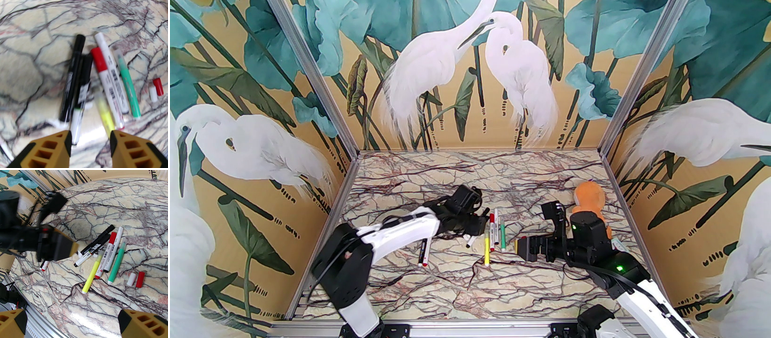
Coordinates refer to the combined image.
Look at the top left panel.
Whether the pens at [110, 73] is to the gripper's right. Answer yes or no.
yes
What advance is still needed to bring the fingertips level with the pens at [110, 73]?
around 92 millimeters
